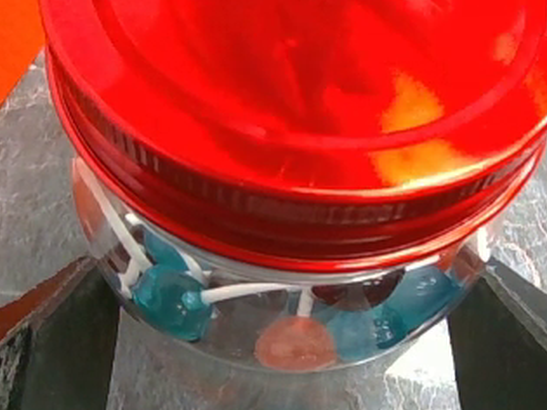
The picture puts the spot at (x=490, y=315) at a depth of 11.8cm.
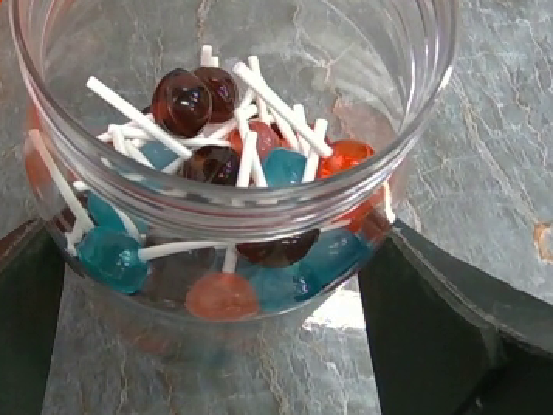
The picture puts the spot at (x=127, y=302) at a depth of 11.7cm.
